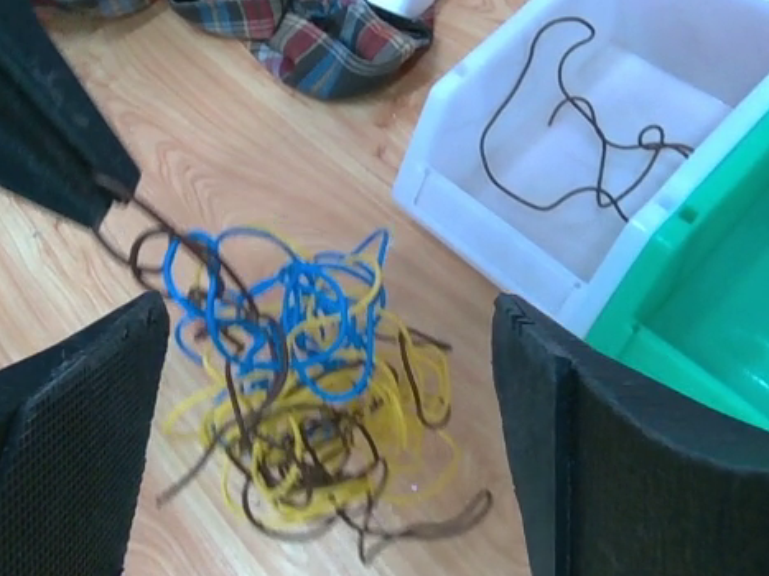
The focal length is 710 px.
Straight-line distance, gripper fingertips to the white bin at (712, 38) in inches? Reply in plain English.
Measured from the fingertips, the white bin at (712, 38) is 11.9 inches away.

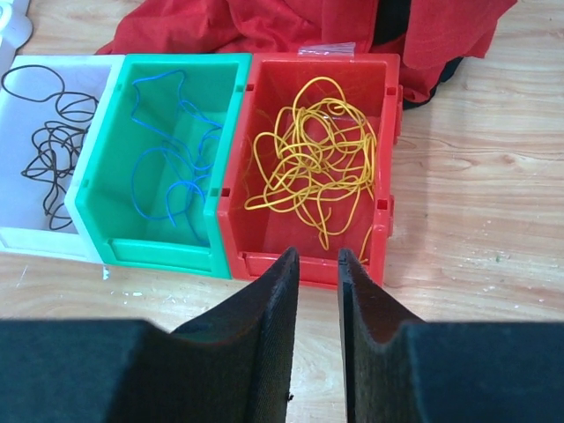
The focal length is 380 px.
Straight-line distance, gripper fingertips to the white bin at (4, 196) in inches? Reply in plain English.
Measured from the fingertips, the white bin at (4, 196) is 14.2 inches away.

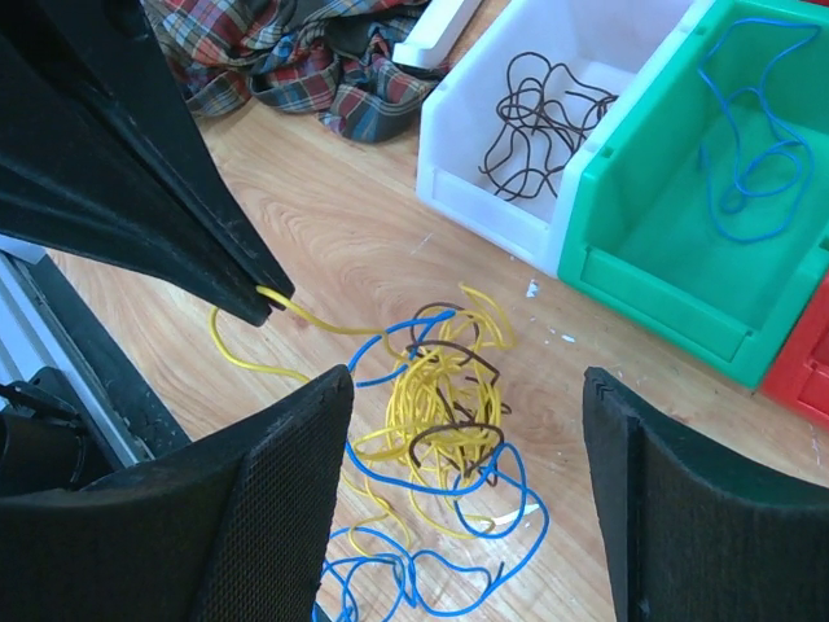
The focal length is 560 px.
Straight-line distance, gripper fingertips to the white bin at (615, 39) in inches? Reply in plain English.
Measured from the fingertips, the white bin at (615, 39) is 12.8 inches away.

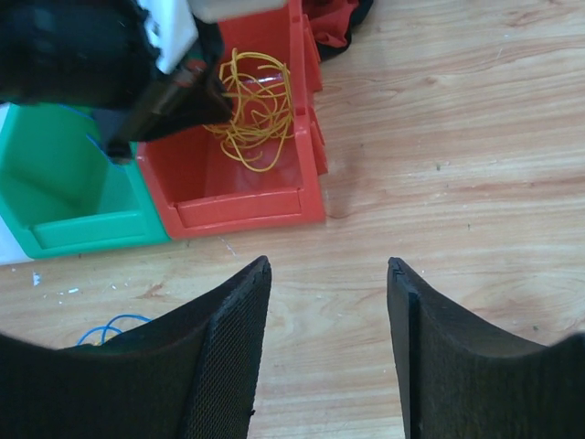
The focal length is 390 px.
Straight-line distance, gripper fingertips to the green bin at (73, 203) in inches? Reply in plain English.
Measured from the fingertips, the green bin at (73, 203) is 12.2 inches away.

